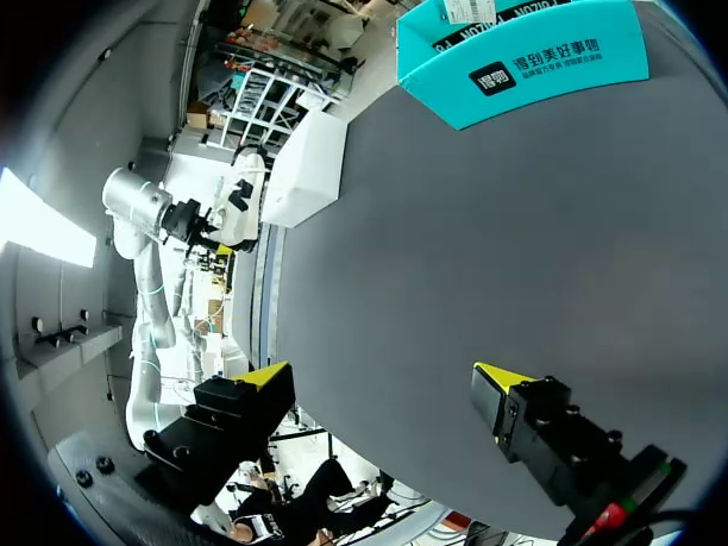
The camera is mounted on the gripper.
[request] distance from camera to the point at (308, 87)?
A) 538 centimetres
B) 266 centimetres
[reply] B
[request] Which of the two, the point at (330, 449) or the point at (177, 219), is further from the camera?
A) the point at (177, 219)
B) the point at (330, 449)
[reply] B
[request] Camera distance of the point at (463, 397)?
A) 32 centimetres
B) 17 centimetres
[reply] A
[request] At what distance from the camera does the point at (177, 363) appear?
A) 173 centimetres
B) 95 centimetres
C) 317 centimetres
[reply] A
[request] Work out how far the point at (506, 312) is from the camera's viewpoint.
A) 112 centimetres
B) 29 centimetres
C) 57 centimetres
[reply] B
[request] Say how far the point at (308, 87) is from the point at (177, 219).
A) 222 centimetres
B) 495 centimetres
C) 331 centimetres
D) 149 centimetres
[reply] C
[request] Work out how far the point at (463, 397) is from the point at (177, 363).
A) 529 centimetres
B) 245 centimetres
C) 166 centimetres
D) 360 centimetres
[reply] B
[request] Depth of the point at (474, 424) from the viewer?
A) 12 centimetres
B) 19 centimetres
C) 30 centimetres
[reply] C
